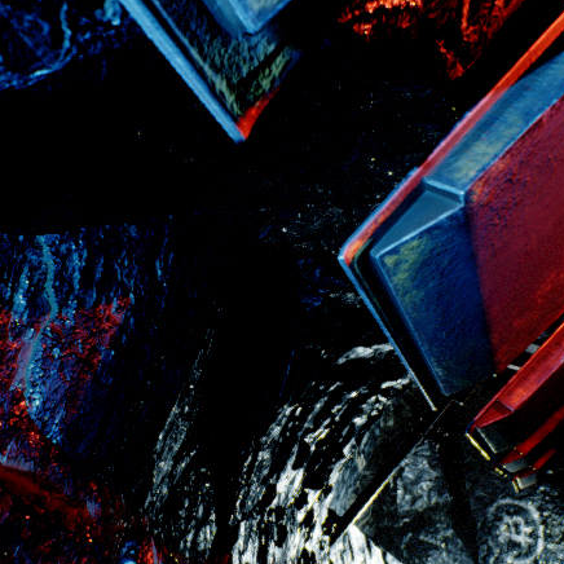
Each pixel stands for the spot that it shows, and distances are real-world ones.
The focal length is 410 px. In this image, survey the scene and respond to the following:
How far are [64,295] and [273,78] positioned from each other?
1.24m

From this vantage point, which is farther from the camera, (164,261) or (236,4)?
(164,261)

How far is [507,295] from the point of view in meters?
1.97

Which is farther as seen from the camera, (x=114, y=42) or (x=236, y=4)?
(x=114, y=42)

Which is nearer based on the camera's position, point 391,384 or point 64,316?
point 64,316

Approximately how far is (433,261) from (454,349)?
0.78 metres

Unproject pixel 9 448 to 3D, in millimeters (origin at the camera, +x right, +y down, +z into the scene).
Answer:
(-969, 592, 1348)

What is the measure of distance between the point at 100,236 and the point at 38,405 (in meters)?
0.70

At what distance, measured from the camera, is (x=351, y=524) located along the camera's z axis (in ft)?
25.4

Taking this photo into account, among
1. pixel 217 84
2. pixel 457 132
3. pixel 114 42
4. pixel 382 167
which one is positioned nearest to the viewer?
pixel 217 84

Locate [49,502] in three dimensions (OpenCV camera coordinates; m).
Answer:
(-0.85, 0.81, 1.39)

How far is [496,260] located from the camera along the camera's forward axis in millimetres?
1712

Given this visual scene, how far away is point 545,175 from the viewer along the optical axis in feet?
5.14

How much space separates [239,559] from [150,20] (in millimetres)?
3572

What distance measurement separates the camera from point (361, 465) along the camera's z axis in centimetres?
1171

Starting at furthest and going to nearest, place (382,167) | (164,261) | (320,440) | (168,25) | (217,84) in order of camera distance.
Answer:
(320,440), (382,167), (164,261), (217,84), (168,25)

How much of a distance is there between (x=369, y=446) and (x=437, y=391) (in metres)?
10.4

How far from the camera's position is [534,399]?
3.69 metres

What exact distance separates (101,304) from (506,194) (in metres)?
1.54

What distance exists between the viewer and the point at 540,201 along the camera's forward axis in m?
1.65

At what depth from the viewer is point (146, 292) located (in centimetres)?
178

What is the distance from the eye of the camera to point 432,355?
6.88ft

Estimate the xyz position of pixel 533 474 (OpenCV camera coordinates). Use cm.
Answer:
(425, 330, 715)
